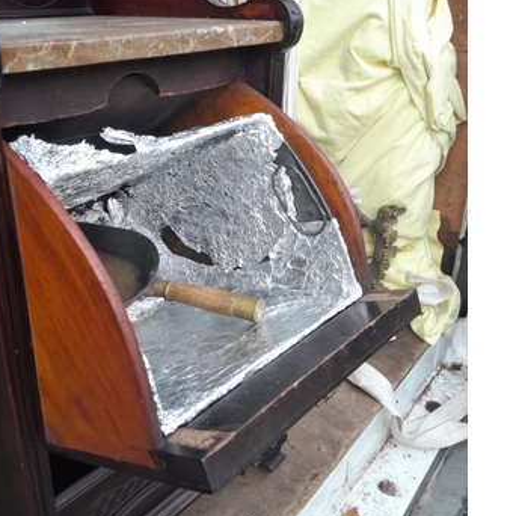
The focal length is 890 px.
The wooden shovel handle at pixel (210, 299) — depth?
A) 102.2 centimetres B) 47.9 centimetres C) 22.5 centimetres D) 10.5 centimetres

A)

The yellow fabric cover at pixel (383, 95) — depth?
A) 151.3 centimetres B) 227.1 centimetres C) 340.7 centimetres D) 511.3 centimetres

A)

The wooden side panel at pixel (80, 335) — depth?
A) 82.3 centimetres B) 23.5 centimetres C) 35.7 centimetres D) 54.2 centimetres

A)

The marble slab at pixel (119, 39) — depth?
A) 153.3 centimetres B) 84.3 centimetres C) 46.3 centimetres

B)

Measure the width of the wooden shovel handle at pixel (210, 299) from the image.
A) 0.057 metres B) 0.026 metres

B)

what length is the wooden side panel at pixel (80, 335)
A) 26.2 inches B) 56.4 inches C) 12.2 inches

C)

